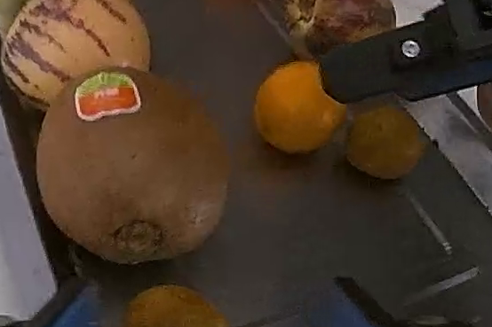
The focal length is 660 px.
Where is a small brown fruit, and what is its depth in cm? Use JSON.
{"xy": [384, 142], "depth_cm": 24.4}
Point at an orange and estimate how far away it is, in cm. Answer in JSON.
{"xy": [298, 108], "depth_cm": 24.1}
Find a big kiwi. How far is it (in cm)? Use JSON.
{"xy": [131, 175], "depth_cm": 17.3}
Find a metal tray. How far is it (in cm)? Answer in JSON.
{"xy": [489, 228], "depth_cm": 24.6}
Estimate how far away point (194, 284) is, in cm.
20.0
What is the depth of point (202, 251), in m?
0.21
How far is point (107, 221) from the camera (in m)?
0.17
